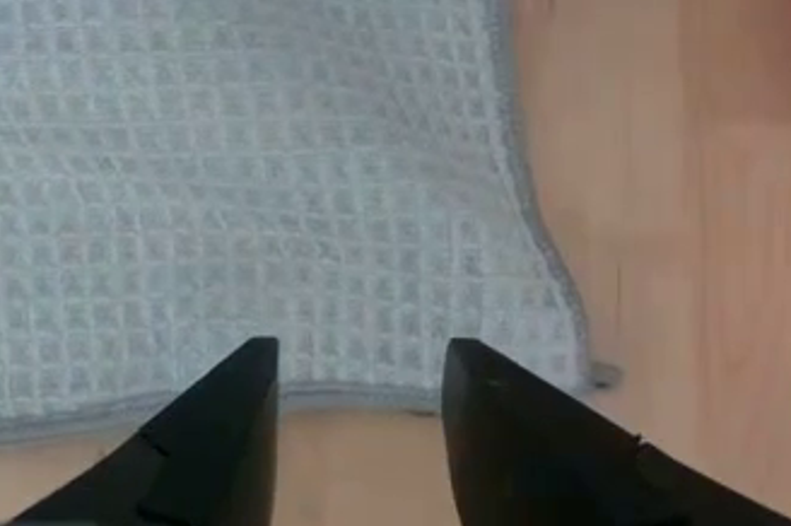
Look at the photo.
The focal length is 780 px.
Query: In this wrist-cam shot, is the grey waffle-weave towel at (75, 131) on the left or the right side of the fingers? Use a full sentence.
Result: In this image, the grey waffle-weave towel at (75, 131) sits on the gripper's left.
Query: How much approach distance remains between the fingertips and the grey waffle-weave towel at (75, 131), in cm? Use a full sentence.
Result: In the pointing direction, the distance still to close between the jaws and the grey waffle-weave towel at (75, 131) is 9.5 cm.
